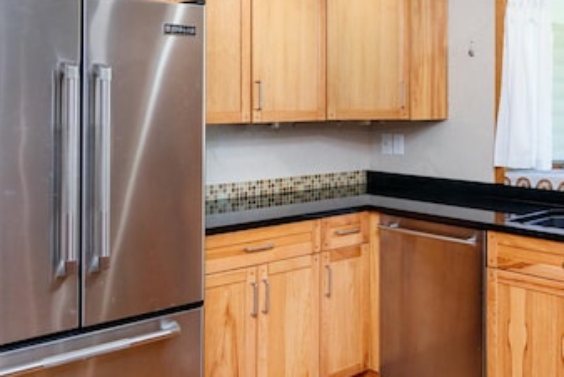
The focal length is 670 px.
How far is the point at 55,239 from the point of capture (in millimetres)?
2203

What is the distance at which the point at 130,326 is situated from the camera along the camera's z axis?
2.41 m

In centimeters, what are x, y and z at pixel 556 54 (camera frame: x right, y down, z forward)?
(141, -68, 323)

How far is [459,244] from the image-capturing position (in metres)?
2.95

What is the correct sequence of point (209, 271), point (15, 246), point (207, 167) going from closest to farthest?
point (15, 246), point (209, 271), point (207, 167)

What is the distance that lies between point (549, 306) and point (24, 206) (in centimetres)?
197

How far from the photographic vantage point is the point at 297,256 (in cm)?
315

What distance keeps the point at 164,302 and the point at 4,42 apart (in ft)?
3.34

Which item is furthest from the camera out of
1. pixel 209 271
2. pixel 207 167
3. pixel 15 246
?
pixel 207 167

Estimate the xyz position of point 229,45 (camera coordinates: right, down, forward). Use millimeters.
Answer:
(-242, -667, 3112)

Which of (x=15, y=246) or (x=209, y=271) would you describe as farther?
(x=209, y=271)

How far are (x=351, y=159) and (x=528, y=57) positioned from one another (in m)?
1.26

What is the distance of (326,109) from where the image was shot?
11.3 feet

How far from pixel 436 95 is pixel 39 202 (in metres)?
2.18

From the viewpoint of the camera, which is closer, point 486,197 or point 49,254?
point 49,254

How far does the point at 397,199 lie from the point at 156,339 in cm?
162

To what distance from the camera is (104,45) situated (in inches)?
88.5

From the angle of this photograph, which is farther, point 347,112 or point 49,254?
point 347,112

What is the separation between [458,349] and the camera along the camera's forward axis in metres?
3.01

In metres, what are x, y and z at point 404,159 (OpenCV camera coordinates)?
(0.73, -0.17, 3.89)

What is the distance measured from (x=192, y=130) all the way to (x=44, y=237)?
0.61m

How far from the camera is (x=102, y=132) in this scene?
2234 mm

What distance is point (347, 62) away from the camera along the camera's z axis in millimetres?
3452
